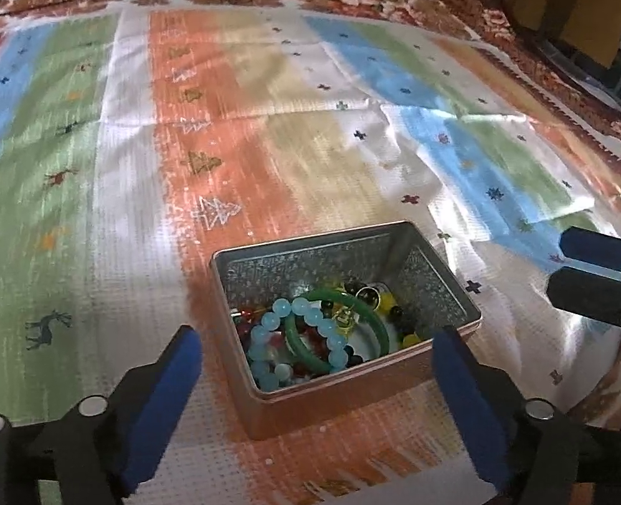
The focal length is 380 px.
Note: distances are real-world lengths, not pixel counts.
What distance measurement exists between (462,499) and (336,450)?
81 millimetres

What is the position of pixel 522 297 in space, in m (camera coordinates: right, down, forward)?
(0.190, 0.042, 0.305)

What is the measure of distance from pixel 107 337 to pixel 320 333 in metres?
0.138

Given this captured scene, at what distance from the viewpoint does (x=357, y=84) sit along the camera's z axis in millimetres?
528

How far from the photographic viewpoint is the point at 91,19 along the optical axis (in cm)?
53.3

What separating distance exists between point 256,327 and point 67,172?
24.0 centimetres

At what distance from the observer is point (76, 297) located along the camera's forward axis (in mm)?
228

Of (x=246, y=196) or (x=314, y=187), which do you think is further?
(x=314, y=187)

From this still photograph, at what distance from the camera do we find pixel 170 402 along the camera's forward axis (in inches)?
3.48

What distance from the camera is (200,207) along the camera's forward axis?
31.6cm

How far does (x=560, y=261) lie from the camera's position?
1.181 ft

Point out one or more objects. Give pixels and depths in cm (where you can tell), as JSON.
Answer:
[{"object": "green bangle", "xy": [341, 323]}, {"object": "striped cloth", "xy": [61, 198], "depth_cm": 28.2}, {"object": "metal box", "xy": [341, 373], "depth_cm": 17.0}, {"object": "pale blue bead bracelet", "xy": [291, 341]}]

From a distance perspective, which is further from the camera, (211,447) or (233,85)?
(233,85)

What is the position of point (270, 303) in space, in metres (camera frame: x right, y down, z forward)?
(-0.028, 0.036, 0.263)

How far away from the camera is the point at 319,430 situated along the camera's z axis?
21.5 cm

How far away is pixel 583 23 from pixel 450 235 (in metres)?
1.071

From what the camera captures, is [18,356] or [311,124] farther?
[311,124]

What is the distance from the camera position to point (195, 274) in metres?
0.273
